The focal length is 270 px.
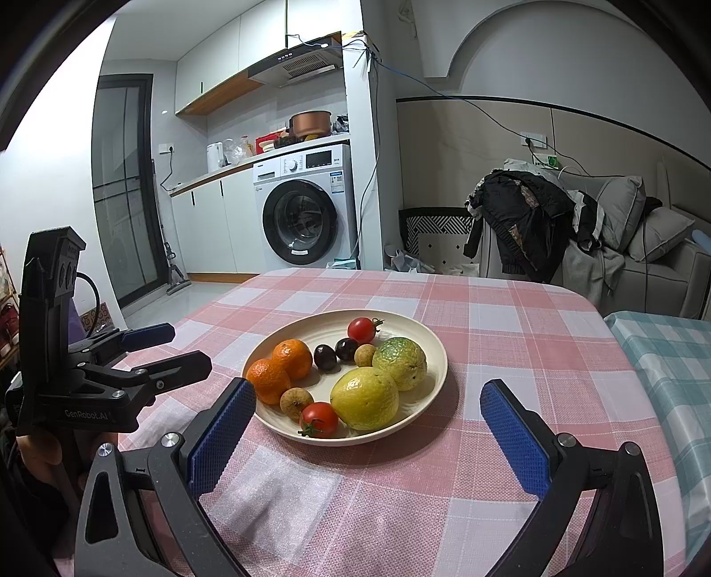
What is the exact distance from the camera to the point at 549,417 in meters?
0.200

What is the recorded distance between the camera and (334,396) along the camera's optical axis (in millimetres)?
204

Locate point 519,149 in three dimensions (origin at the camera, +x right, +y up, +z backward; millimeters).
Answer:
(1233, 1277, -1691)

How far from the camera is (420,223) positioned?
223.6 cm

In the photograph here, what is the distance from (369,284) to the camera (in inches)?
19.98

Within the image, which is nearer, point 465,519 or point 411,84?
point 465,519

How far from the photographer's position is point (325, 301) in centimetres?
45.4

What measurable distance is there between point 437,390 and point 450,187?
219.8 cm

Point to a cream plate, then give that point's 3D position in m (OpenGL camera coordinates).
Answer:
(427, 337), at (0.067, -0.035, -0.301)

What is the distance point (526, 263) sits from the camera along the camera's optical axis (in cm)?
103.8

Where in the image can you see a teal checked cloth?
[667,355]

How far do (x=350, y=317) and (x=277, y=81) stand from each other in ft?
8.410

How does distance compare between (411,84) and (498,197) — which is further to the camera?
(411,84)

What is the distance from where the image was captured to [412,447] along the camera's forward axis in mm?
199

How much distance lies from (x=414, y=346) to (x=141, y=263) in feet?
9.343

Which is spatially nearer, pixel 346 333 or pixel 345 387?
pixel 345 387

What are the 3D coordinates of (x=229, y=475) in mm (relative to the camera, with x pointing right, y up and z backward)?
(-114, -139, -171)

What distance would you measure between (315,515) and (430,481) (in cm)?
8.8

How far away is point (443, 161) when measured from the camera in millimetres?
1949
